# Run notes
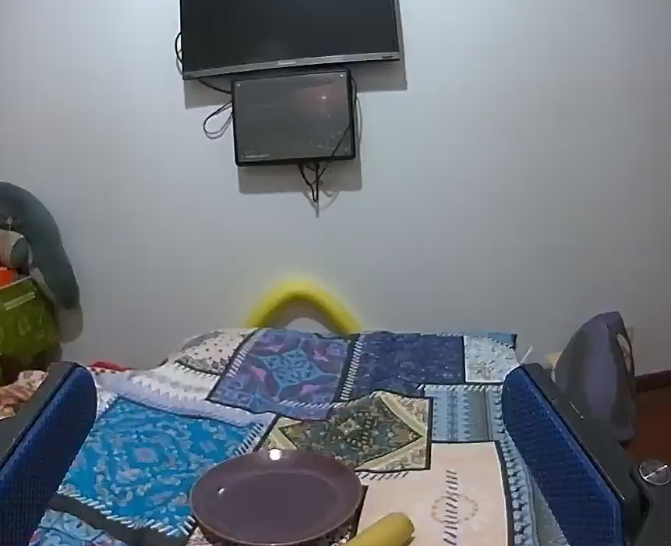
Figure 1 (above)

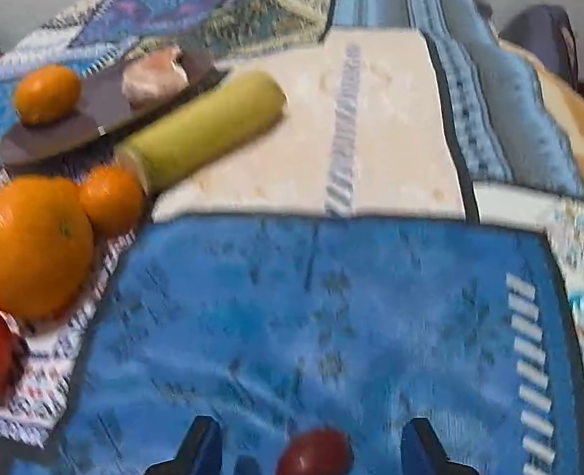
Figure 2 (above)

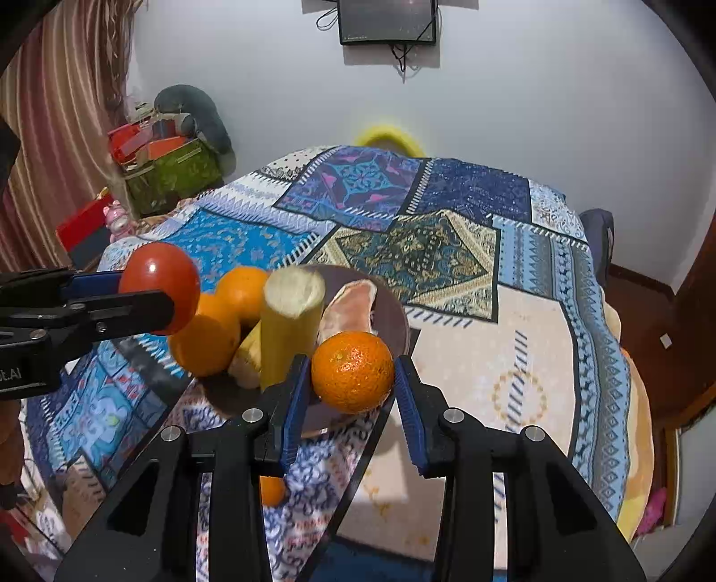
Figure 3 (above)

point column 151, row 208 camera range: 1.20 m
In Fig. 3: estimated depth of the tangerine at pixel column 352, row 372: 0.11 m
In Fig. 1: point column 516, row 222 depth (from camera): 1.53 m
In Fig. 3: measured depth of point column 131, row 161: 1.01 m
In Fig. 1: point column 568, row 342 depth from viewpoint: 1.59 m
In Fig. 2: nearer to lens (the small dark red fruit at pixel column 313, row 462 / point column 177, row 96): the small dark red fruit at pixel column 313, row 462
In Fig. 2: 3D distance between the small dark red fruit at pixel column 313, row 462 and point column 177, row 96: 0.24 m
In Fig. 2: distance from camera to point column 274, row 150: 0.24 m
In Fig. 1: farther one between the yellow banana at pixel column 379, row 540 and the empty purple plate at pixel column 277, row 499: the empty purple plate
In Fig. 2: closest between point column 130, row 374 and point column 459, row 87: point column 130, row 374
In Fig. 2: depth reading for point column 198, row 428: 0.10 m
